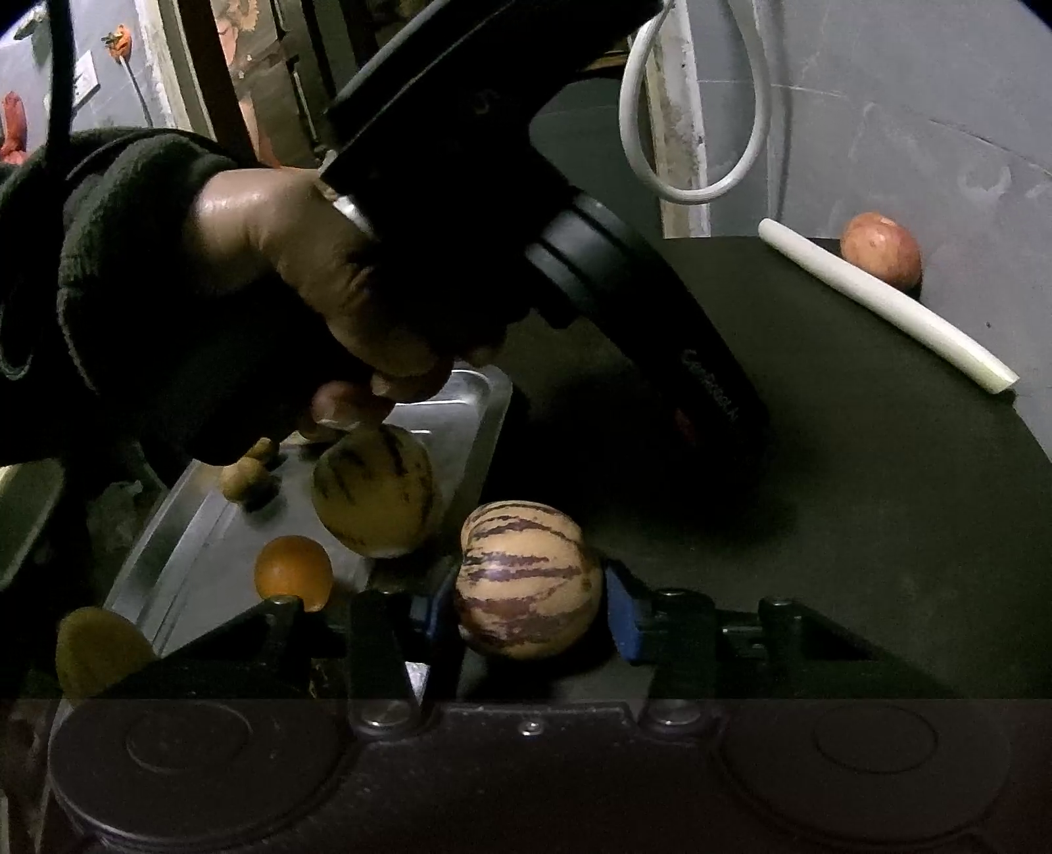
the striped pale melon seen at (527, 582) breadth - 3.8cm
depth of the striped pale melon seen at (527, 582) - 11.9cm
